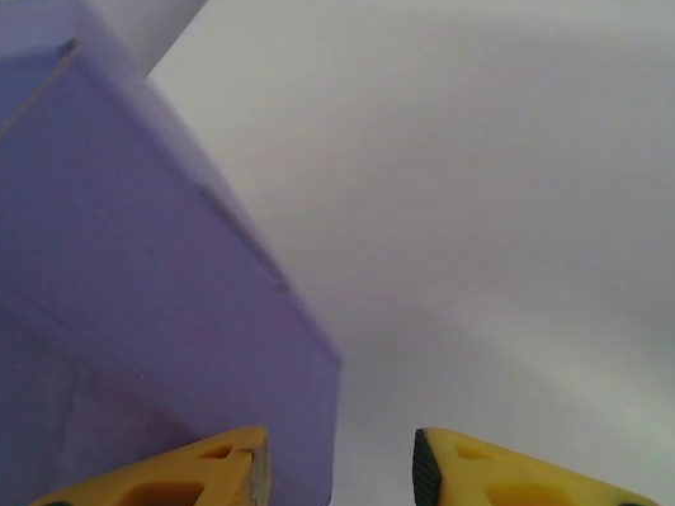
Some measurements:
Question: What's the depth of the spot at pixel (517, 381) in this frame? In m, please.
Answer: 0.222

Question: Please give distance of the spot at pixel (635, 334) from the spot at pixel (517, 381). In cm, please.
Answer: 5.3

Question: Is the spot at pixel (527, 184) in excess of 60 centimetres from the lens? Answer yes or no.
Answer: No.

